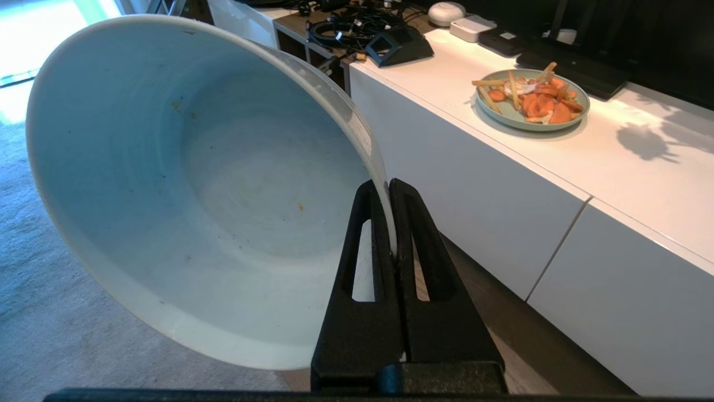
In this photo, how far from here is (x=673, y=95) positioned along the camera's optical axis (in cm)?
69.1

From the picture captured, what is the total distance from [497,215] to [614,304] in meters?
0.23

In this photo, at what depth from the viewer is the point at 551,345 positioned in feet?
2.58

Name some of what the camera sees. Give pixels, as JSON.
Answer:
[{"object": "dish", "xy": [195, 184]}]

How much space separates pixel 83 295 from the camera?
90.9 centimetres

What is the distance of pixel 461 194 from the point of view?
73.6cm

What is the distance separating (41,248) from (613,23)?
153.9cm

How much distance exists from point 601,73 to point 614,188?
0.33 metres

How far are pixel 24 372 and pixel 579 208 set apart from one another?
114.5cm

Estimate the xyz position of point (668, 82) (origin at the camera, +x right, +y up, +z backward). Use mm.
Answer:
(610, 231, -695)

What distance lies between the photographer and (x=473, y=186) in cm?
69.3

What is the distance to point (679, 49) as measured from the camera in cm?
66.5

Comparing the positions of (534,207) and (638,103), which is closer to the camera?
(534,207)

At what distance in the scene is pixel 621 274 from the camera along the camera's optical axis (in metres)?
0.52

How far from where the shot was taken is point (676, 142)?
1.956 feet

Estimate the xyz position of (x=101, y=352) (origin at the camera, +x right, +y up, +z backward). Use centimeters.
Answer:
(-57.9, -34.3, -80.9)

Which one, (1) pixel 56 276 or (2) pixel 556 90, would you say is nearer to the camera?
(2) pixel 556 90
